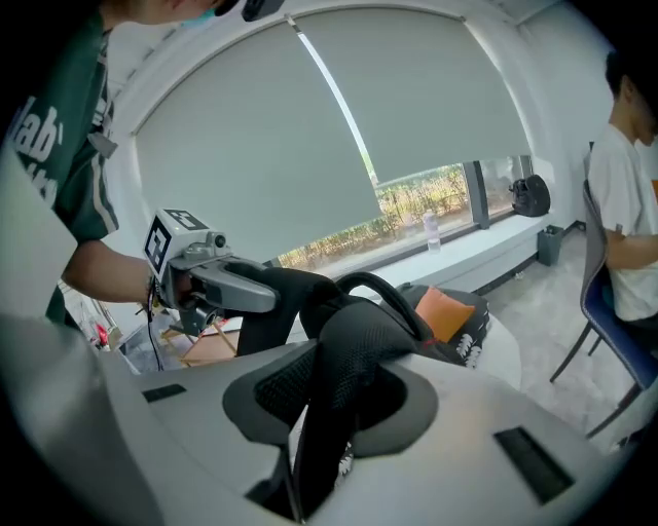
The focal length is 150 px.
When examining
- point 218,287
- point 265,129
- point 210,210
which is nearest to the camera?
point 218,287

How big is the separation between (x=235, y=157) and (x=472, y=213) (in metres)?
1.967

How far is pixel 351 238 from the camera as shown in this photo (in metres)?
1.258

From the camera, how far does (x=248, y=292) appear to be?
154 millimetres

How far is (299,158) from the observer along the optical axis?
85.8 cm

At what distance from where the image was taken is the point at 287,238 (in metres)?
1.026

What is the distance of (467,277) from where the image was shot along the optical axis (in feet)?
2.895

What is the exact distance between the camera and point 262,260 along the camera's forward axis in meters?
1.065

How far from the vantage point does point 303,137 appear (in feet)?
2.658

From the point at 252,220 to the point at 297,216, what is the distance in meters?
0.326

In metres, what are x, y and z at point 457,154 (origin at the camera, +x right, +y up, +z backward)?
(0.908, 0.785, -0.805)

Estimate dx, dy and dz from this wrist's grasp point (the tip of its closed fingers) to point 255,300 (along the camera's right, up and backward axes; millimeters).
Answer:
(-75, 12, -48)

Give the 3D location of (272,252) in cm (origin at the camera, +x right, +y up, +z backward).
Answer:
(-41.5, 7.3, -105.5)

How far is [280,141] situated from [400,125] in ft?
2.584

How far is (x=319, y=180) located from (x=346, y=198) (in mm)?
210

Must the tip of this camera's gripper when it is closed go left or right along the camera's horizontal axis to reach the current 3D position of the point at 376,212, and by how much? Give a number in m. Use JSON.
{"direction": "right", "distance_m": 0.300}

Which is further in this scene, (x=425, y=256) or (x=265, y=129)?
(x=425, y=256)

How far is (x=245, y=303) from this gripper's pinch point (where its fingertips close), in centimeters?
9.9

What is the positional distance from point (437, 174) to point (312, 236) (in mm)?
1149

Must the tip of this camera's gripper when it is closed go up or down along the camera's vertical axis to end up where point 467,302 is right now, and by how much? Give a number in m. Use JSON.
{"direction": "down", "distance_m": 0.134}

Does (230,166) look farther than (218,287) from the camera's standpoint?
Yes

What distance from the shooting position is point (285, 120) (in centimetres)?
76.7

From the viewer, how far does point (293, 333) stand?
107.7 centimetres

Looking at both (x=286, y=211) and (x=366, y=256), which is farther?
(x=366, y=256)

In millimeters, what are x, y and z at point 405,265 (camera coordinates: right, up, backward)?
(538, -22, -1072)

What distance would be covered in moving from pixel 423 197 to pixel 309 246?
1024 millimetres

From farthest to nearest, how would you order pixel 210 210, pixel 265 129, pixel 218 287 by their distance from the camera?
1. pixel 210 210
2. pixel 265 129
3. pixel 218 287
